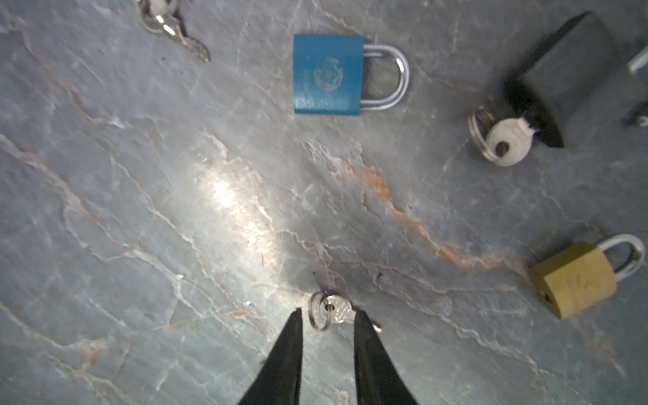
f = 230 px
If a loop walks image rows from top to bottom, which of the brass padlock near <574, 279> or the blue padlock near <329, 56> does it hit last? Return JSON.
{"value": "the brass padlock"}
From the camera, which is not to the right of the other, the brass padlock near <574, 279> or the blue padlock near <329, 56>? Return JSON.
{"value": "the blue padlock"}
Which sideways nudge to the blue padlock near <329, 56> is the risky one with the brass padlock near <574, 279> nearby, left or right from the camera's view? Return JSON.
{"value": "right"}
